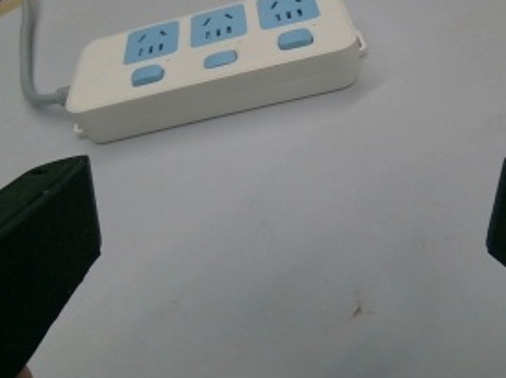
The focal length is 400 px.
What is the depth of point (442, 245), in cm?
16.2
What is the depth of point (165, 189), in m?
0.210
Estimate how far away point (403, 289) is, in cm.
15.5
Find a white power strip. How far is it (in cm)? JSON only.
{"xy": [256, 52], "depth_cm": 21.7}
